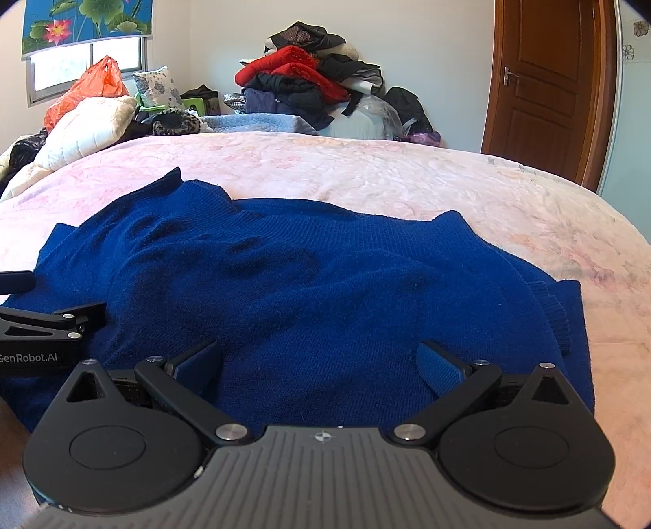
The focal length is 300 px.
(1) Give a pixel on the brown wooden door, and its distance along the optical axis in cm.
Solution: 545,81, 140.5 cm
